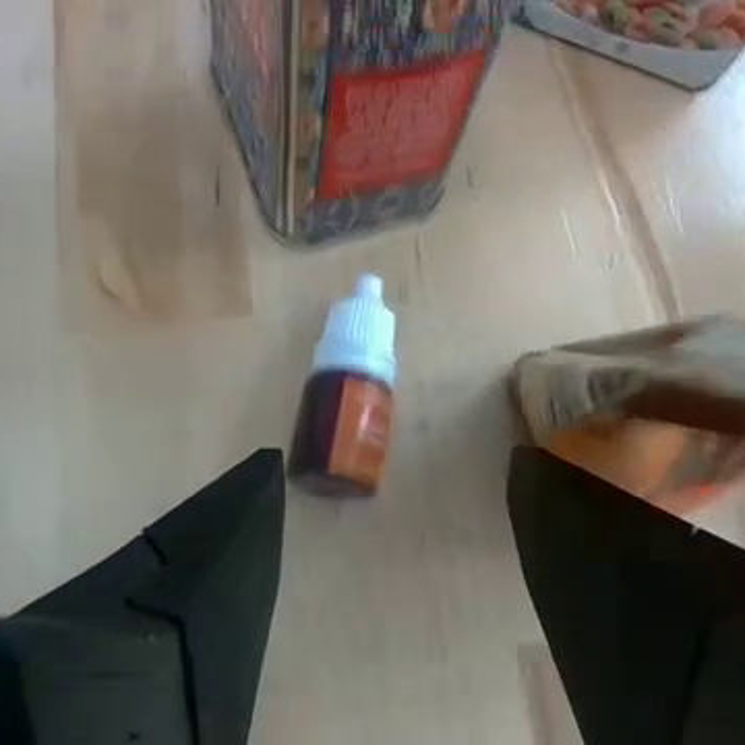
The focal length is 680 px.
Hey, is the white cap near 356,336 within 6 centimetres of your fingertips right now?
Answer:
yes
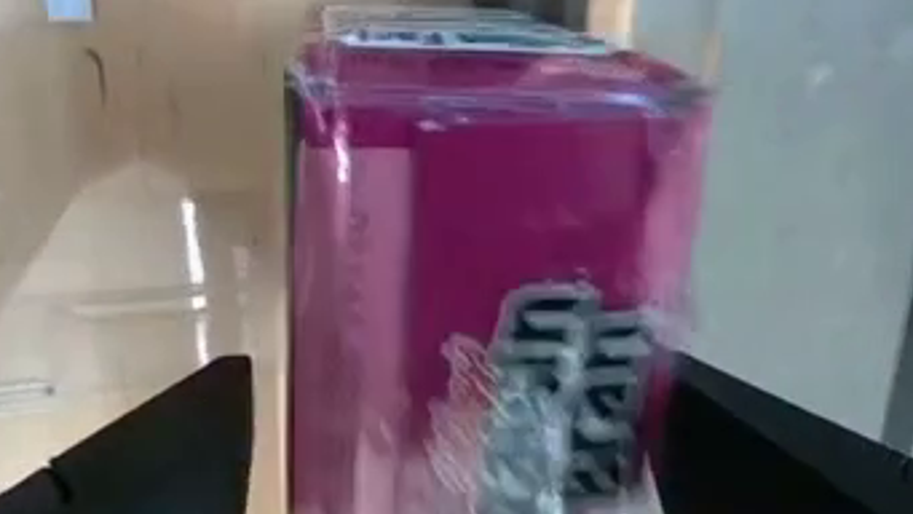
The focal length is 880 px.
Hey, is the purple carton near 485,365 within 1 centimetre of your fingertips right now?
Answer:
no
